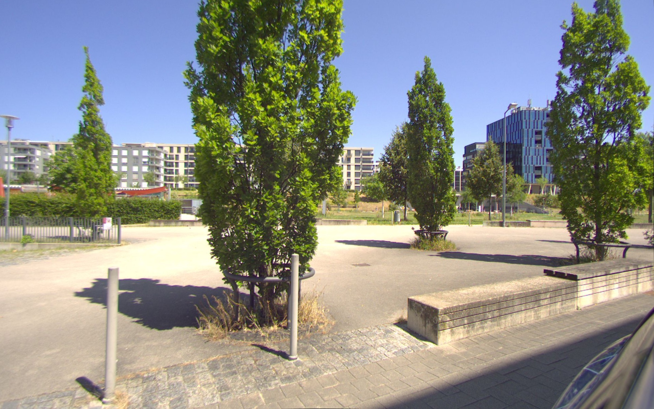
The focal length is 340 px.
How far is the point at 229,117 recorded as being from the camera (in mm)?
3582

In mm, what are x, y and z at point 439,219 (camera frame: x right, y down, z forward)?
(4443, 696, 12815)

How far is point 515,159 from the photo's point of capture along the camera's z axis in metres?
31.4

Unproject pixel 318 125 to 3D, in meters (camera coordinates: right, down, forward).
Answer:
(-0.05, -1.01, 4.70)

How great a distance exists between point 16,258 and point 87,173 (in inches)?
171

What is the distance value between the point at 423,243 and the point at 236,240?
9.56 metres

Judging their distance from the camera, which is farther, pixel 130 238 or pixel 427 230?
pixel 130 238

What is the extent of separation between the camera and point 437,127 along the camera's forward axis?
12275 millimetres

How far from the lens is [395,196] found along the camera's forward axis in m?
28.4

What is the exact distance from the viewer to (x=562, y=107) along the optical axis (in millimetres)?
9325

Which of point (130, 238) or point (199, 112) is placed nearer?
point (199, 112)

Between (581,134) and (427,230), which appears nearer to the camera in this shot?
(581,134)

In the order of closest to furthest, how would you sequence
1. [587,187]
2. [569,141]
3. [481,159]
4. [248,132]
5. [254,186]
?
1. [248,132]
2. [254,186]
3. [587,187]
4. [569,141]
5. [481,159]

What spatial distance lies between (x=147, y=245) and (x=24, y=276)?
195 inches

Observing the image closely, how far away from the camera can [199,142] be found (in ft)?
11.9

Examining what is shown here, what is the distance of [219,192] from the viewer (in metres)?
3.98

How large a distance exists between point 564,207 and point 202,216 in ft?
31.2

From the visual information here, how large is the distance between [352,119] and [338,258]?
270 inches

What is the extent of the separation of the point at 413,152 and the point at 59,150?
2957 cm

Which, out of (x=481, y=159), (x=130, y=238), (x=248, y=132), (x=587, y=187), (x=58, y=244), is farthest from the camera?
(x=481, y=159)

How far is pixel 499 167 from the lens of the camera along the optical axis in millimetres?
31383

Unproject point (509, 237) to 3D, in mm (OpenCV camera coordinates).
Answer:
(8565, 1605, 15540)

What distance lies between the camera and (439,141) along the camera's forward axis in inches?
480
